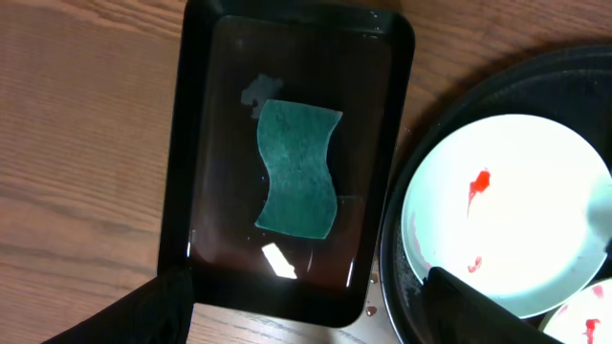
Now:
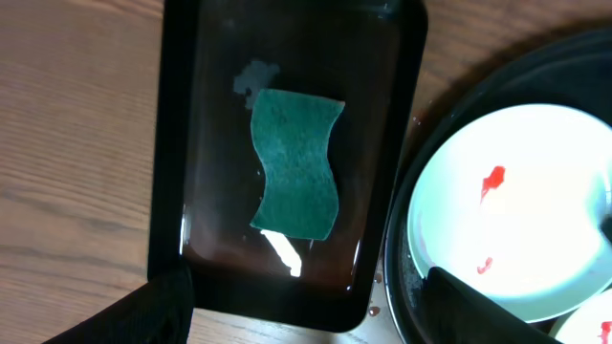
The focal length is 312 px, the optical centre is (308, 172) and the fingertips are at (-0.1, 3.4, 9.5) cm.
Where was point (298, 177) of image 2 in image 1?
[300, 180]
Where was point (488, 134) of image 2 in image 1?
[473, 140]
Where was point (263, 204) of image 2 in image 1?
[267, 206]
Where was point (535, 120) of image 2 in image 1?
[516, 129]
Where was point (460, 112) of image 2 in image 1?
[446, 121]
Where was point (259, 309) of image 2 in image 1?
[259, 305]
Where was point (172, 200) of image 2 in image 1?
[182, 202]
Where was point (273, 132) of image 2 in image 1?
[277, 138]
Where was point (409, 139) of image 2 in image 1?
[400, 147]
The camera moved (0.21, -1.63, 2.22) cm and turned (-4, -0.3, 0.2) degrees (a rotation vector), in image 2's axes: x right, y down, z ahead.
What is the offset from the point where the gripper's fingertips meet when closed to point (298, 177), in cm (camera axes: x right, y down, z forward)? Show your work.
Same point in image 1: (300, 180)
Lens distortion: small
Without the rotation = (300, 180) rotated by (4, 0.3, -0.2) degrees = (302, 158)
Disparity in y = 158 - 177 = -19 px
Pixels from centre = 158 - 172 = -14 px
Depth = (focal length * move down - pixels from centre * move ahead) / disparity = (312 * (-1.63) - (-14) * 2.22) / (-19) = (-508.56 - (-31.08)) / (-19) = -477.48 / (-19) = 25.1 cm
Right of the camera = (x - centre x) * depth / focal length = (298 - 308) * 25.1 / 312 = -0.8 cm
Down from the camera = (y - centre y) * depth / focal length = (177 - 172) * 25.1 / 312 = 0.4 cm
Offset = (right, down, depth) - fingertips = (-0.8, 0.4, 25.1) - (-0.1, 3.4, 9.5) = (-0.7, -3.0, 15.6) cm
Would closing now pinch that exact spot? no
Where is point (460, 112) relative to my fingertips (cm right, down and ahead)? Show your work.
Same point in image 1: (446, 121)
Lens distortion: small
Without the rotation = (446, 121) rotated by (4, 0.3, -0.2) degrees = (450, 98)
Disparity in y = 98 - 112 = -14 px
Pixels from centre = 98 - 172 = -74 px
Depth = (focal length * move down - pixels from centre * move ahead) / disparity = (312 * (-1.63) - (-74) * 2.22) / (-14) = (-508.56 - (-164.28)) / (-14) = -344.28 / (-14) = 24.6 cm
Right of the camera = (x - centre x) * depth / focal length = (460 - 308) * 24.6 / 312 = 12.0 cm
Down from the camera = (y - centre y) * depth / focal length = (112 - 172) * 24.6 / 312 = -4.7 cm
Offset = (right, down, depth) - fingertips = (12.0, -4.7, 24.6) - (-0.1, 3.4, 9.5) = (12.1, -8.1, 15.1) cm
Would closing now pinch that exact spot? no
